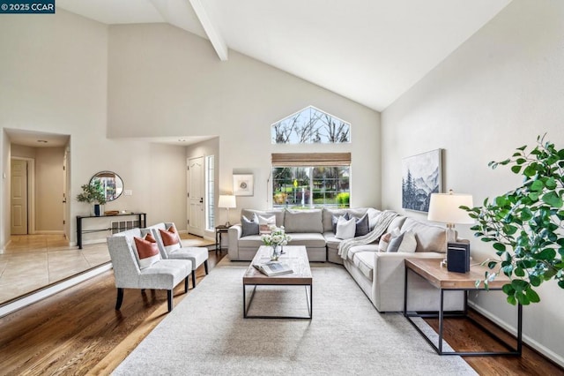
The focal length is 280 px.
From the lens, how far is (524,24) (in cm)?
224

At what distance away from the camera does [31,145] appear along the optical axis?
6.87 m

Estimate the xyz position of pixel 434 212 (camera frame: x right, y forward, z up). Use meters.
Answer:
(1.40, 2.61, -0.22)

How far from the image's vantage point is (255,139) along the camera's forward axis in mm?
5789

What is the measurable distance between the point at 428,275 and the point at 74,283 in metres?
4.18

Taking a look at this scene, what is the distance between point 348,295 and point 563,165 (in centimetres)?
246

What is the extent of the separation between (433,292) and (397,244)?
0.56 m

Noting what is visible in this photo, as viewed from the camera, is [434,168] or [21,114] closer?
[434,168]

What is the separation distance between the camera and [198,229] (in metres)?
6.82

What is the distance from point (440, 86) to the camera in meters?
3.47

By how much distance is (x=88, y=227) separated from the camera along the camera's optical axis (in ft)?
19.3

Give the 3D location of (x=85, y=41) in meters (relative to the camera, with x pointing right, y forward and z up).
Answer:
(-3.99, 5.76, 2.97)

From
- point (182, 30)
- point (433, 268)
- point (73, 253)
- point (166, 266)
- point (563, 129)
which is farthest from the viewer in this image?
point (182, 30)

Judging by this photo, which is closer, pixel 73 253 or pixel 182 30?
pixel 73 253

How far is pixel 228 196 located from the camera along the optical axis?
5.47m

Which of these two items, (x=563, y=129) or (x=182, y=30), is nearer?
(x=563, y=129)

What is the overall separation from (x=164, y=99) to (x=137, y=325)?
184 inches

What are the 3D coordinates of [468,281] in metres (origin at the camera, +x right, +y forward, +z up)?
(1.42, 2.15, -0.71)

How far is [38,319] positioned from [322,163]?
4701mm

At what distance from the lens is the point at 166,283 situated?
113 inches

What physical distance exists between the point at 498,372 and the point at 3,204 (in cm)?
735

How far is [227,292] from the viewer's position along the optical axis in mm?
3348

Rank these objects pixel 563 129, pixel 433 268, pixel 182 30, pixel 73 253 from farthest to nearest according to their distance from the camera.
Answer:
1. pixel 182 30
2. pixel 73 253
3. pixel 433 268
4. pixel 563 129
